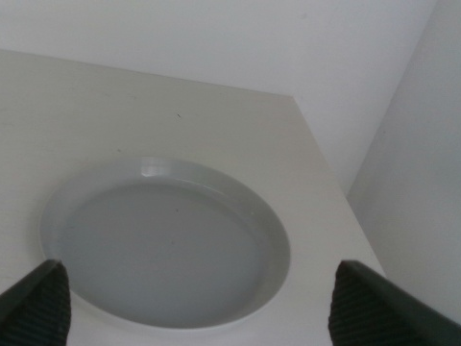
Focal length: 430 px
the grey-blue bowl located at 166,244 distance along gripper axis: 0.197 m
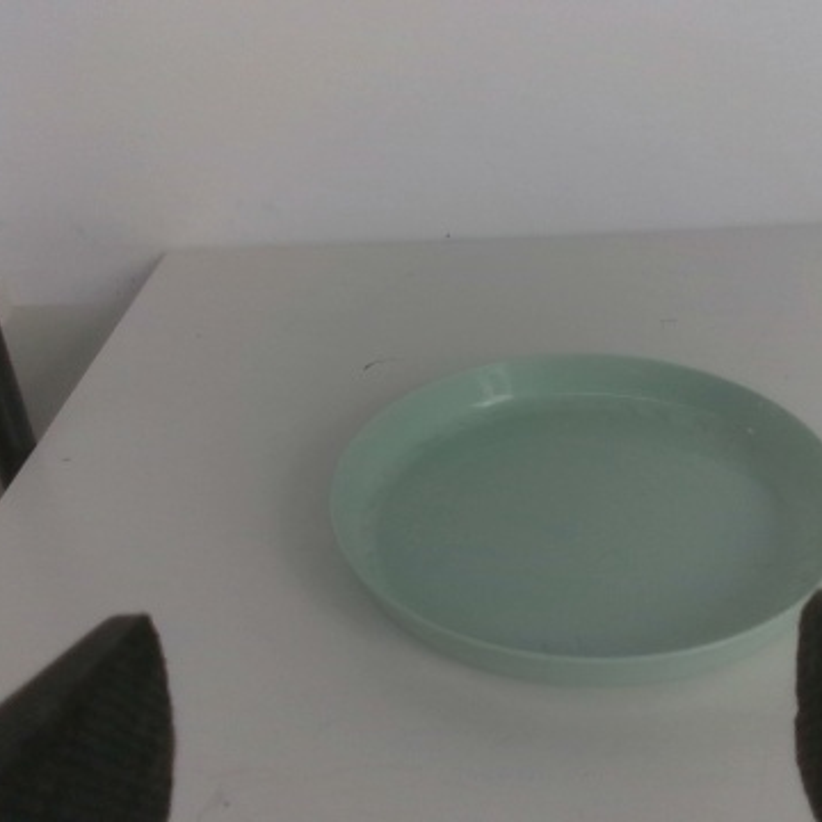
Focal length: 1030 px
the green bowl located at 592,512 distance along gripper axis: 0.259 m
